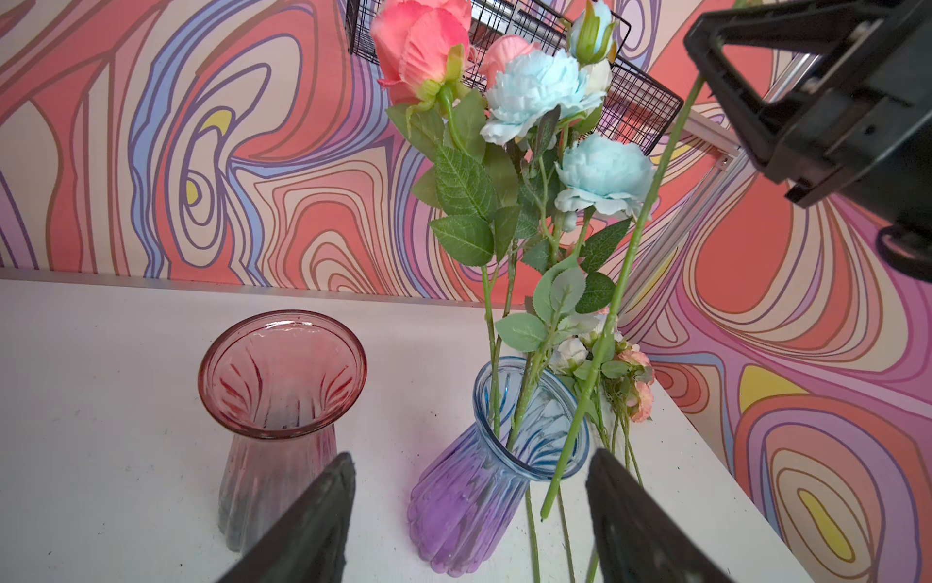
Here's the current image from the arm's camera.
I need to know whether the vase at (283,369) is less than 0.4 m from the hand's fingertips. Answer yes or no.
yes
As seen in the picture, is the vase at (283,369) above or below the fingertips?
above
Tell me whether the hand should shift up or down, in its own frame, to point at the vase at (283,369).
down
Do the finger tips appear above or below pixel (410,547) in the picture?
above
